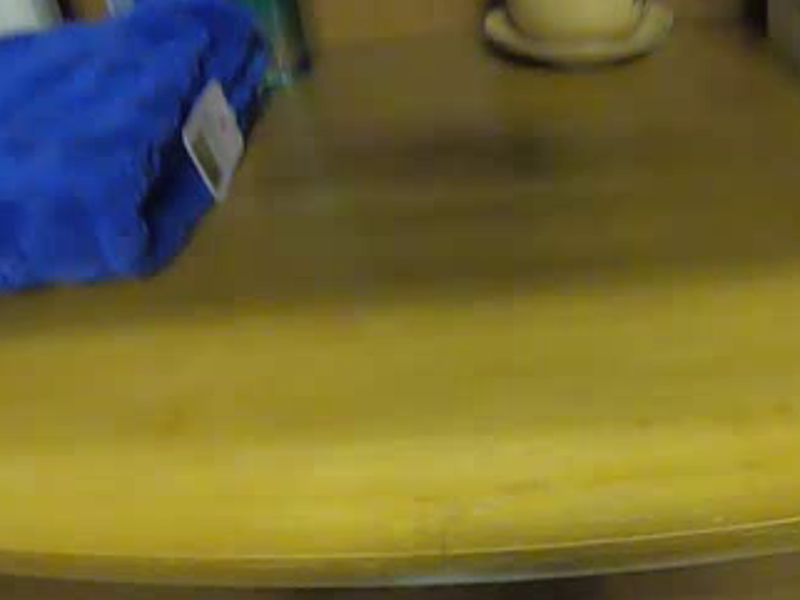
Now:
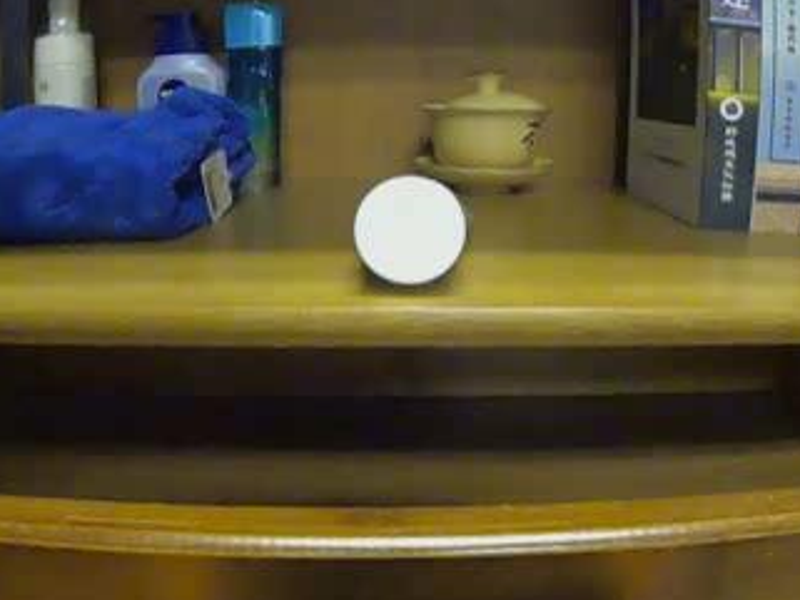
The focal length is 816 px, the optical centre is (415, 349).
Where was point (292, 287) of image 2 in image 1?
[343, 453]
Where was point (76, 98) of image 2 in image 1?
[26, 10]
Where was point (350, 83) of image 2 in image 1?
out of view
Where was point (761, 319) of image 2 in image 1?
out of view
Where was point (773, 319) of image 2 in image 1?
out of view
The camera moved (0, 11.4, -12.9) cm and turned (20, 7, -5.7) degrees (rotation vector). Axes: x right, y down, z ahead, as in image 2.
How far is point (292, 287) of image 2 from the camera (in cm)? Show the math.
Same point in image 1: (343, 453)
Lens distortion: too large to triangulate
Estimated depth ≈ 29.6 cm
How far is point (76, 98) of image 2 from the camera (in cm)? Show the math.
Same point in image 1: (26, 10)
Lens distortion: too large to triangulate
Estimated depth ≈ 54.8 cm
